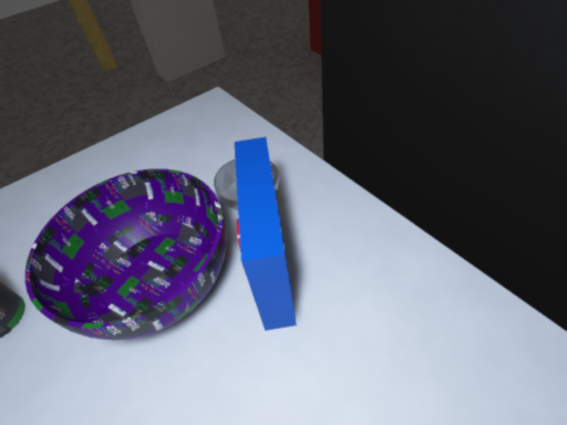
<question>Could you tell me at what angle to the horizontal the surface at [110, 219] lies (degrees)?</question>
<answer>about 65°</answer>
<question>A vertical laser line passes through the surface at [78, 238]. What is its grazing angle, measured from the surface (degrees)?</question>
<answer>about 19°</answer>
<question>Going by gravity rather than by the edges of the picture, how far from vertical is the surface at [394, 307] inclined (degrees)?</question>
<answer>about 90°</answer>
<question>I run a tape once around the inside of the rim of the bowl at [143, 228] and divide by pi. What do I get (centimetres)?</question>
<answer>about 21.2 cm</answer>
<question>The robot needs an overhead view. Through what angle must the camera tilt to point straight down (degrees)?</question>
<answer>about 41°</answer>
